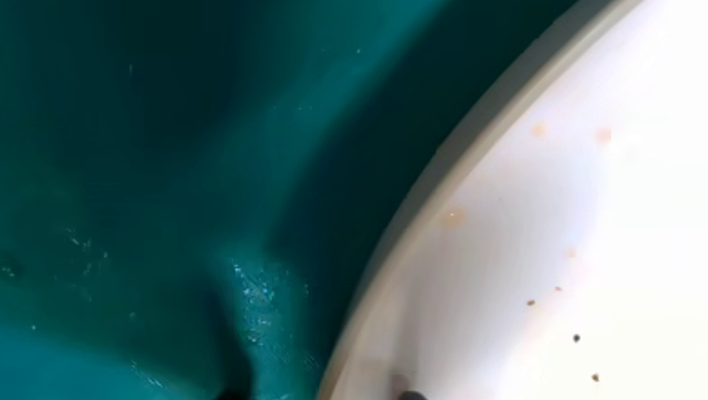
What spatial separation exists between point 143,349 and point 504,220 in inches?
2.18

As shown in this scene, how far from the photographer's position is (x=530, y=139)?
0.078 metres

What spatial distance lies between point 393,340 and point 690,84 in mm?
53

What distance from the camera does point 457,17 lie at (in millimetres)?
69

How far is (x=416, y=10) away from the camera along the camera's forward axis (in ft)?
0.220

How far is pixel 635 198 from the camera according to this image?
0.280ft

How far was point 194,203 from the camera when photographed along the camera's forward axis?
0.250 ft

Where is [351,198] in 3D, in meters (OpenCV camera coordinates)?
(0.000, 0.000, 0.078)

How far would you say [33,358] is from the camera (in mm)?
83

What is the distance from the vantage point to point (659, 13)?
0.074m

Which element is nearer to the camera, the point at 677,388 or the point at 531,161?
the point at 531,161

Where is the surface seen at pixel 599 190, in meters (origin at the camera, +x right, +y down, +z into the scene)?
(0.034, -0.001, 0.083)

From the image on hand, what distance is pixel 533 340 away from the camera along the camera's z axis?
0.305 feet

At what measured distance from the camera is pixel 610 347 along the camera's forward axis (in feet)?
0.319

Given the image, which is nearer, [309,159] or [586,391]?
[309,159]

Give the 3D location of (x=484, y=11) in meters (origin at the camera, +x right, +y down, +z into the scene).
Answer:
(0.015, -0.022, 0.069)

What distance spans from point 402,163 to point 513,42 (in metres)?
0.020

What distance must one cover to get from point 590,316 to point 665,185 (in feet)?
0.075

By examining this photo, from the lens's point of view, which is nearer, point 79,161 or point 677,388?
point 79,161
